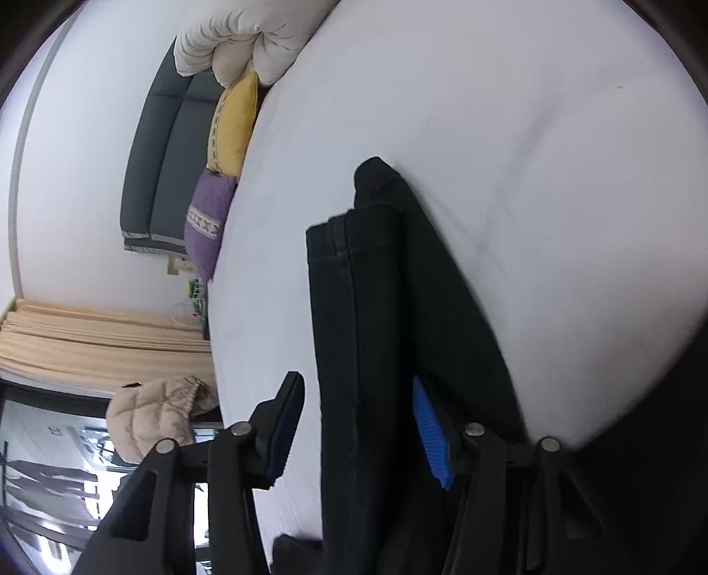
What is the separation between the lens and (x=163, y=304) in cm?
173.3

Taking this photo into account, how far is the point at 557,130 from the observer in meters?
0.099

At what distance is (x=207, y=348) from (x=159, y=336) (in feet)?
1.205

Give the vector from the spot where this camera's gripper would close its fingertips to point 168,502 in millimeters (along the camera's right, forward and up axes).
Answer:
(-47, -87, -13)

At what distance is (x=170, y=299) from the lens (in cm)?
174.9

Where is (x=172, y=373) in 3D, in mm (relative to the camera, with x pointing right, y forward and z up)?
(-1089, 1351, -424)

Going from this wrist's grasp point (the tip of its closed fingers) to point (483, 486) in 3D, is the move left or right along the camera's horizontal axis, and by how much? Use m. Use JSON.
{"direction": "right", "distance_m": 0.031}

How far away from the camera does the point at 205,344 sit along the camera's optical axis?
5.569 ft

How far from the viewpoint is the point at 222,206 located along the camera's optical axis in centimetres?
88.1

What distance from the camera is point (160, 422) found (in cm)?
97.3

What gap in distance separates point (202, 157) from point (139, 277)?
97.7 cm

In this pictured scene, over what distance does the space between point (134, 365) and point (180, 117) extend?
1.510 m

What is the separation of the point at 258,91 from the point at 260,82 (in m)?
0.073

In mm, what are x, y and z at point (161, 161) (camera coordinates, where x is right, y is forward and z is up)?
(-1160, 1185, 861)

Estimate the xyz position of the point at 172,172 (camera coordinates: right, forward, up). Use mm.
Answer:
(-1104, 1261, 801)

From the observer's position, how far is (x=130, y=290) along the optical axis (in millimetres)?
1529

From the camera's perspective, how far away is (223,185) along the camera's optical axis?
2.823 ft

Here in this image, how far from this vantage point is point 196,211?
0.920 m

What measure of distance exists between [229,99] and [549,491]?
115.4cm

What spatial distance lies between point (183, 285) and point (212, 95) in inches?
53.07
